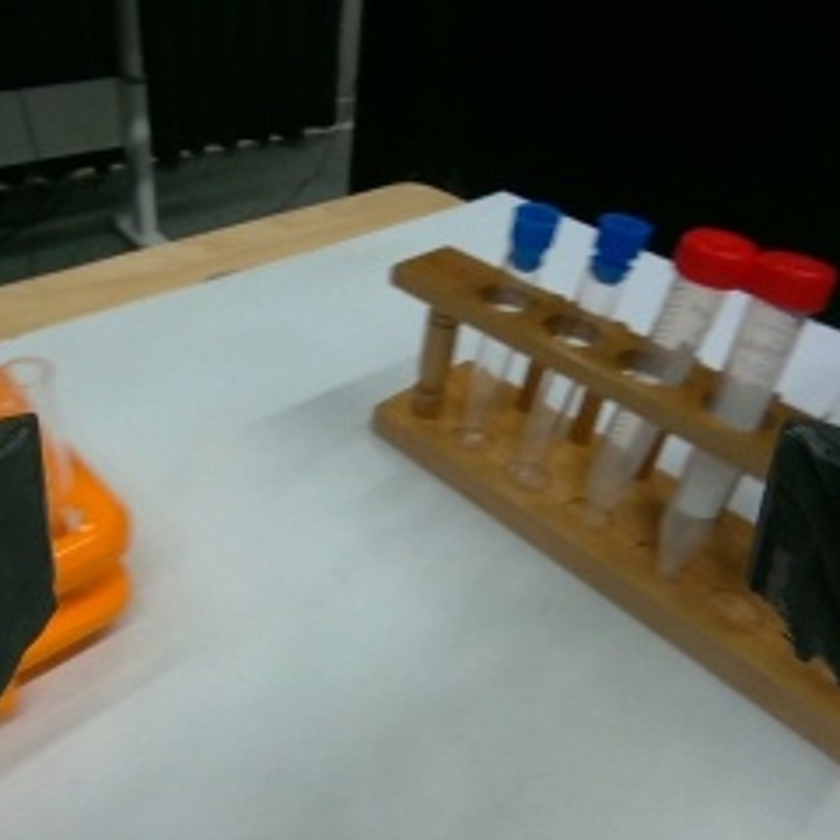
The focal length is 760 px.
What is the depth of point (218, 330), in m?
0.421
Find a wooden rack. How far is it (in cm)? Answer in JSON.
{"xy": [698, 607], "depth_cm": 26.4}
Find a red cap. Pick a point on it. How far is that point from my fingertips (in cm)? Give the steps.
Where the fingertips would meet: pixel (393, 471), depth ≈ 11.4 cm
Red cap: pixel (719, 253), depth ≈ 21.9 cm
Forward = object depth - fingertip depth = 21.9 - 11.4 = 10.5 cm
Right of the fingertips ≈ 10.3 cm
Down from the fingertips ≈ -5.6 cm
Total distance = sqrt(forward^2 + right^2 + down^2) = sqrt(10.5^2 + 10.3^2 + (-5.6)^2) = 15.7 cm
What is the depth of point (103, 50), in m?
2.035
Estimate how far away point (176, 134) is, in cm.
230.4
